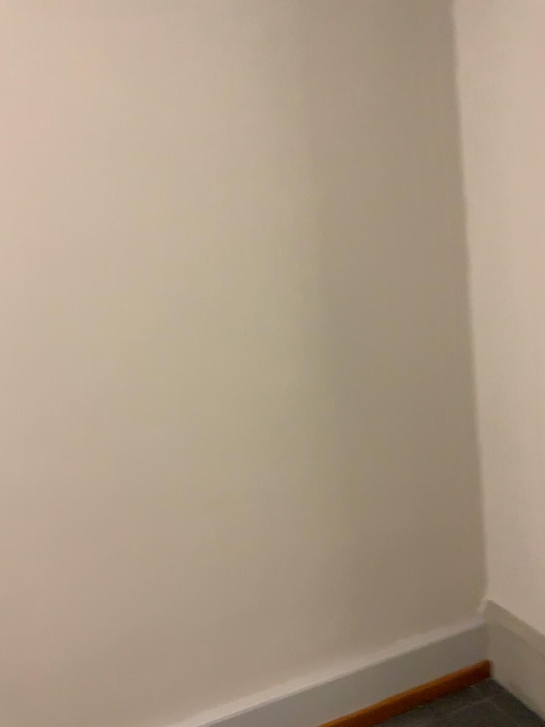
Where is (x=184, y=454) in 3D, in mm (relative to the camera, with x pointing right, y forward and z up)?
(-241, 1672, -274)

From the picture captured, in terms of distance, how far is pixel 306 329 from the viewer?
1.77 m

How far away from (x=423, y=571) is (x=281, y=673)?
0.56 meters

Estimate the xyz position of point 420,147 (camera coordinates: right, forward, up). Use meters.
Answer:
(0.46, 1.85, 0.64)

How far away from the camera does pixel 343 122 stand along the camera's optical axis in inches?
69.0

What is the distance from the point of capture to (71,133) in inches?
59.1

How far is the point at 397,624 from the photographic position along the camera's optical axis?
6.49ft

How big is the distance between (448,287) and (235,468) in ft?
2.91

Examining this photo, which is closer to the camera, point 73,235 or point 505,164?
point 73,235

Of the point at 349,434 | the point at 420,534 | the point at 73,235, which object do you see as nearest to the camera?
the point at 73,235

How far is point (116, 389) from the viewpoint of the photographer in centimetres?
159

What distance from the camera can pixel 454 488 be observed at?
6.57ft

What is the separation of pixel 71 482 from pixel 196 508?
349 millimetres

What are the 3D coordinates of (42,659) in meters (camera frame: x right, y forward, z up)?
(-0.60, 1.58, -0.79)

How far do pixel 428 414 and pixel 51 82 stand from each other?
1431mm

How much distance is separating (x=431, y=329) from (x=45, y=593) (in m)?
1.35

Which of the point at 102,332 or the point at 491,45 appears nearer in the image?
the point at 102,332

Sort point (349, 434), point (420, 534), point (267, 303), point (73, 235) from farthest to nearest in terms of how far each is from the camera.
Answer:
point (420, 534), point (349, 434), point (267, 303), point (73, 235)

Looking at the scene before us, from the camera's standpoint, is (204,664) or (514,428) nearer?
(204,664)

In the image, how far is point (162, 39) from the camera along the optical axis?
156cm

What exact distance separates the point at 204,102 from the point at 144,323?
0.61 meters

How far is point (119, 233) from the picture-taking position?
1.56m

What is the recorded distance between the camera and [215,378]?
1.68 metres
